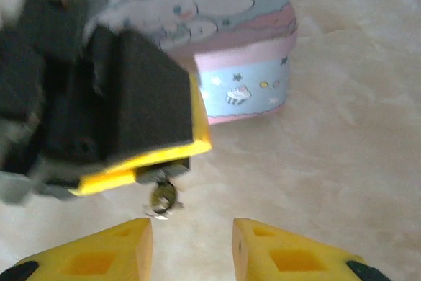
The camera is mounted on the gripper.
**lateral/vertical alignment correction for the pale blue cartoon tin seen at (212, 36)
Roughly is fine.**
The offset is 12 millimetres right and 44 millimetres up.

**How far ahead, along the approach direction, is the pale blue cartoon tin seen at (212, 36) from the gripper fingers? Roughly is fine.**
Approx. 114 millimetres.

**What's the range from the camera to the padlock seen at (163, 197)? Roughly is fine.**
Approximately 142 millimetres.

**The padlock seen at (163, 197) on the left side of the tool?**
Yes.

